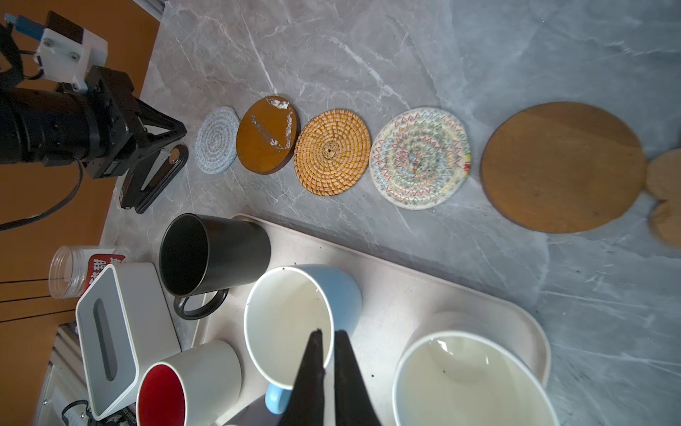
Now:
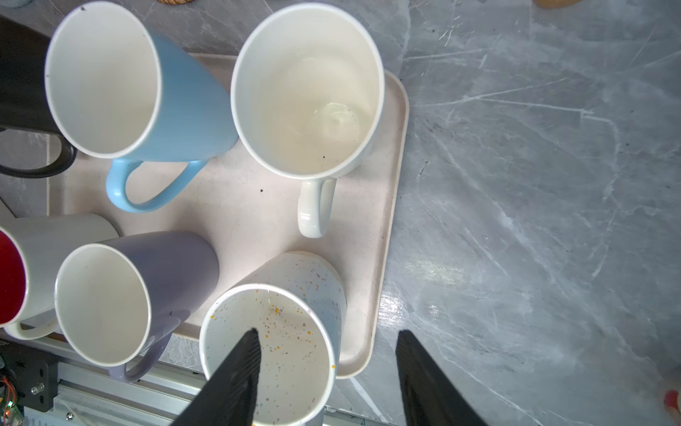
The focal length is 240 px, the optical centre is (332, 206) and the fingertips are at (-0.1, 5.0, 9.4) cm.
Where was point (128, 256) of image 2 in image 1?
out of view
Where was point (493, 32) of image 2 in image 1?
[663, 292]
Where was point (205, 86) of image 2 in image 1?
[345, 293]
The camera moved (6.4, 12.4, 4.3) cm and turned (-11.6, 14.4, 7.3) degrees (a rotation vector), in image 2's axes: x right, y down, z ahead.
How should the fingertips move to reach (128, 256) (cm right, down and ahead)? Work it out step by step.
Same point in image 1: out of view, so can't triangulate
Depth ≈ 17.1 cm
Right of the camera ≈ -14.6 cm
Down from the camera ≈ 3.4 cm
Offset = (right, down, depth) - fingertips = (-14.6, 3.4, 17.1) - (-0.1, 5.0, 9.4) = (-14.5, -1.6, 7.7) cm
Between the fingers? no
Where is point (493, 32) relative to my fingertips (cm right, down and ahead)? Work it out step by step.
Same point in image 1: (663, 292)
Lens distortion: small, but non-square pixels can throw off triangulation
Depth ≈ 19.9 cm
Right of the camera ≈ 13.5 cm
Down from the camera ≈ -13.5 cm
Offset = (right, down, depth) - fingertips = (13.5, -13.5, 19.9) - (-0.1, 5.0, 9.4) = (13.6, -18.5, 10.5) cm
Between the fingers? no
